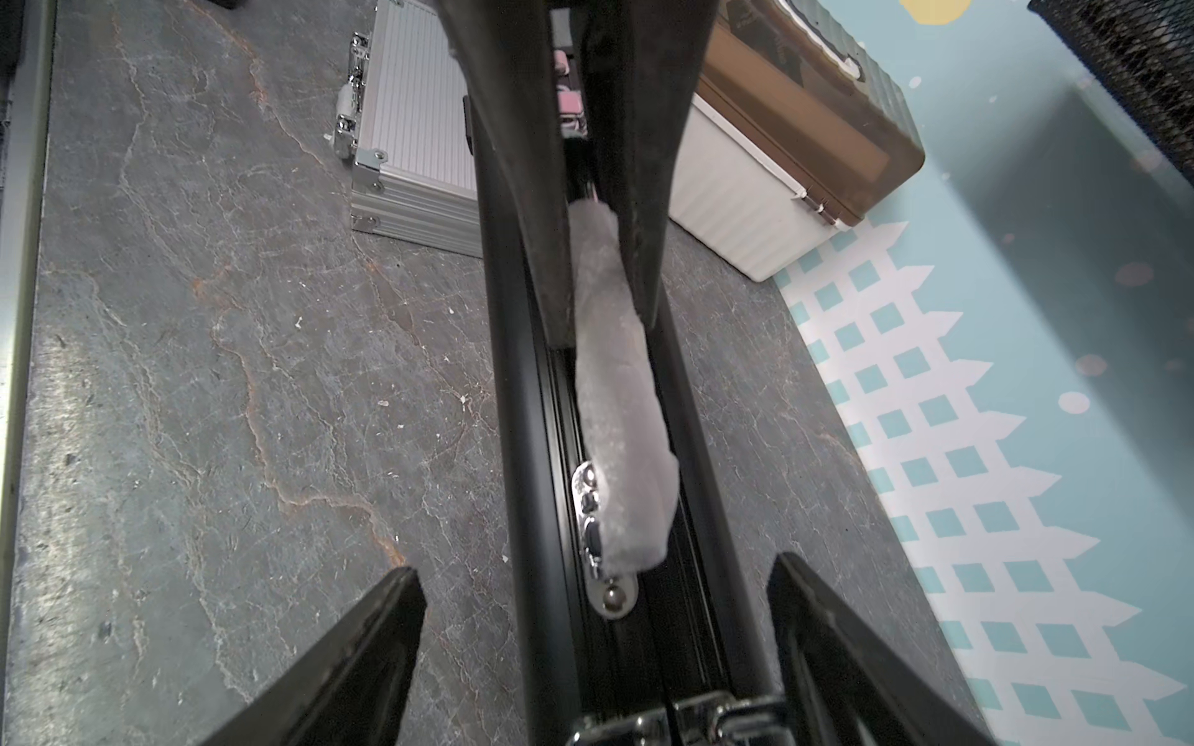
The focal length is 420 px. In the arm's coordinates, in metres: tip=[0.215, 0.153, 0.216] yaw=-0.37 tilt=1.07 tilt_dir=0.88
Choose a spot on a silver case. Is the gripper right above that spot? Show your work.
Silver case: pixel (412, 161)
Spot straight below the gripper: (419, 608)
Offset right in the image: about -0.069 m
Offset up in the image: about 0.264 m
Image right, in the arm's axes = (cos(yaw), sin(yaw)) = (cos(-0.37), sin(-0.37)) = (0.932, -0.362)
Image up, in the arm's axes = (-sin(yaw), cos(yaw)) = (0.362, 0.932)
Move = offset right * image right + offset up * image up = -0.069 * (0.932, -0.362) + 0.264 * (0.362, 0.932) = (0.031, 0.271) m
Goal = tip + move = (0.215, 0.153) + (0.031, 0.271) = (0.246, 0.424) m
Distance to move = sqrt(0.031^2 + 0.271^2) = 0.273 m
Lined up (within 0.02 m)? 0.273 >= 0.02, so no
